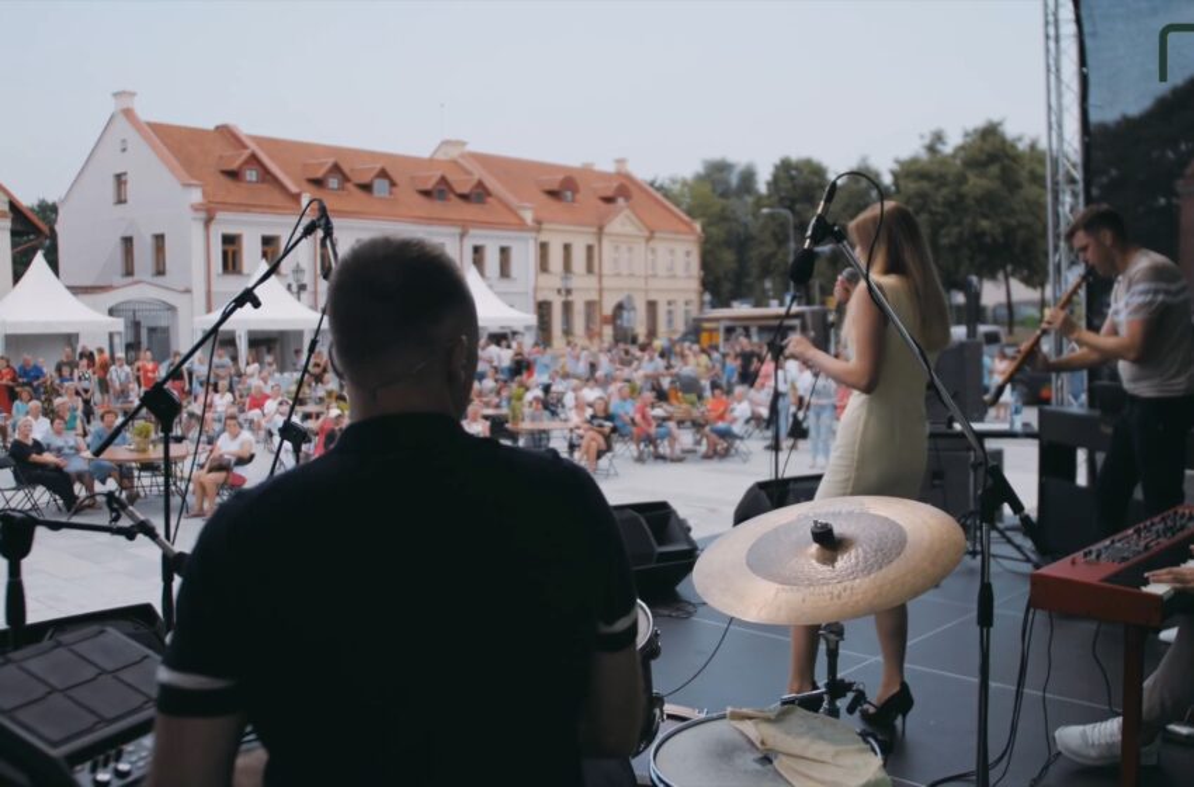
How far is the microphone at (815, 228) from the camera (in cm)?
288.5
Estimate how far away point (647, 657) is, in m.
2.539
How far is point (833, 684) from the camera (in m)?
3.340
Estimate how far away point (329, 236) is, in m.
3.744
